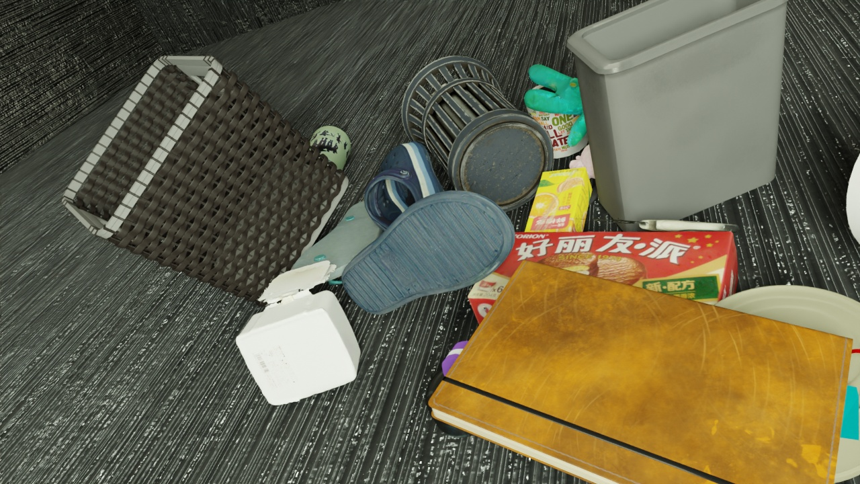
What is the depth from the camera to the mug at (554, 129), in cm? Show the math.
Edges: (528, 106), (558, 158)
Actual size parallel to the image plane ≈ 8.9 cm
Apparent size = √((558 − 528)² + (158 − 106)²) = 60 px
Focal length ≈ 620 px
Distance from the camera = focal length × actual size / apparent size = 620 × 8.9 / 60 = 92.0 cm
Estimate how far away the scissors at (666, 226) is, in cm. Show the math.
Edges: (617, 223), (737, 225)
Actual size parallel to the image plane ≈ 12.1 cm
Apparent size = √((737 − 617)² + (225 − 223)²) = 120 px
Distance from the camera = focal length × actual size / apparent size = 620 × 12.1 / 120 = 62.5 cm
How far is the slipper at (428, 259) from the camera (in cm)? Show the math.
Edges: (346, 292), (505, 213)
Actual size parallel to the image plane ≈ 19.7 cm
Apparent size = √((505 − 346)² + (292 − 213)²) = 178 px
Distance from the camera = focal length × actual size / apparent size = 620 × 19.7 / 178 = 68.6 cm
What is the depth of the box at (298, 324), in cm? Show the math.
Edges: (280, 274), (316, 394)
Actual size parallel to the image plane ≈ 14.2 cm
Apparent size = √((316 − 280)² + (394 − 274)²) = 125 px
Distance from the camera = focal length × actual size / apparent size = 620 × 14.2 / 125 = 70.4 cm
